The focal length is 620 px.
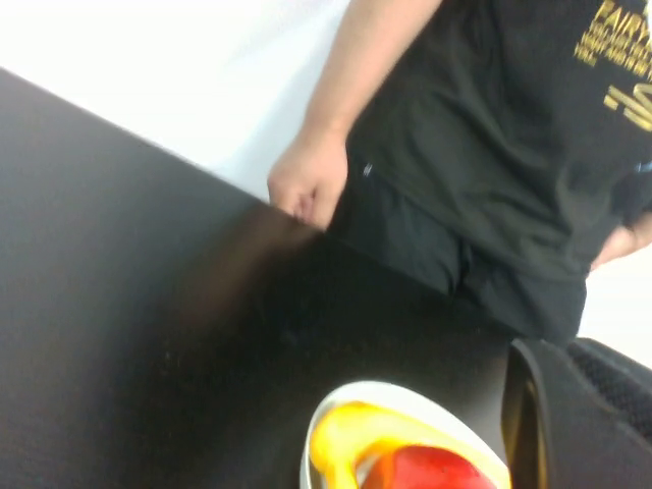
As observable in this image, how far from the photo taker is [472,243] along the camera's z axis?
2.373 ft

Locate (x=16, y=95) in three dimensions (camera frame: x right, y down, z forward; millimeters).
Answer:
(-238, -127, 485)

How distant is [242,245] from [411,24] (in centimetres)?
27.2

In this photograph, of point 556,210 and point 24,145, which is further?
point 556,210

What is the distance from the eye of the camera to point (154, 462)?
29.9 cm

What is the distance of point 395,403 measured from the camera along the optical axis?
417 mm

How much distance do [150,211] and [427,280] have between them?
374mm

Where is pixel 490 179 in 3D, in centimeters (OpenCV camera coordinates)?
(18.9, -8.9, 69.9)

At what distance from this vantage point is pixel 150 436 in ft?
1.012

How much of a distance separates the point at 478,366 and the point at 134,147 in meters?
0.355

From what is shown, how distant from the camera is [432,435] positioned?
38.2cm

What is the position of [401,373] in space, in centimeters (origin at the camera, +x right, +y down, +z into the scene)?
(6.1, 8.9, 47.6)

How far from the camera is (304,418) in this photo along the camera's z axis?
378 millimetres

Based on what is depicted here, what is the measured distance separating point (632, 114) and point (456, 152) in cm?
17.7

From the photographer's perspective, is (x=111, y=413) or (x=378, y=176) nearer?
(x=111, y=413)

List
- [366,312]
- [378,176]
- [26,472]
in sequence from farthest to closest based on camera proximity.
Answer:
[378,176] > [366,312] > [26,472]

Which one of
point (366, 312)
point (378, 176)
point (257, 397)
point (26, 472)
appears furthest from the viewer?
point (378, 176)

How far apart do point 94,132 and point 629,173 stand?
21.50 inches

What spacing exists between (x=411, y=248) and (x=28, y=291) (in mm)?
472

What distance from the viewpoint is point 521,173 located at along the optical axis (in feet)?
2.238

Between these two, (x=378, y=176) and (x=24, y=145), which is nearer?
(x=24, y=145)

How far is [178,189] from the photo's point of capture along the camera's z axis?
51.0cm

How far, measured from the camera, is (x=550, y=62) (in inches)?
24.84
